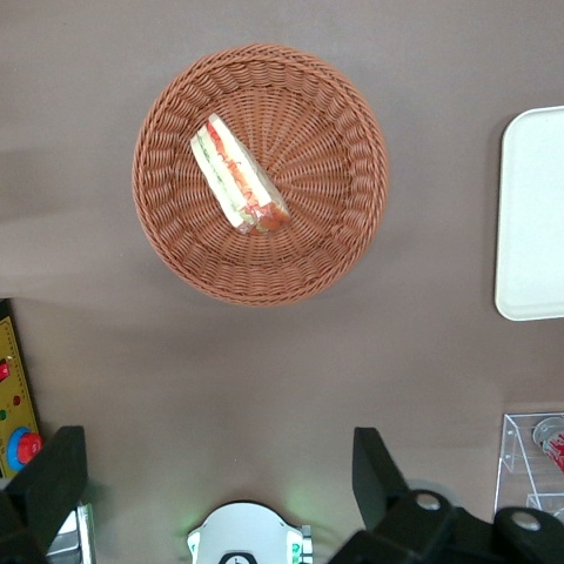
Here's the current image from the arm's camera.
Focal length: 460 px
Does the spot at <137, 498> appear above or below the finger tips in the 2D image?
below
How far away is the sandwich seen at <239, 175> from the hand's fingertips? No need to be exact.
roughly 36 centimeters
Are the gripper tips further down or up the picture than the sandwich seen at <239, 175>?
down
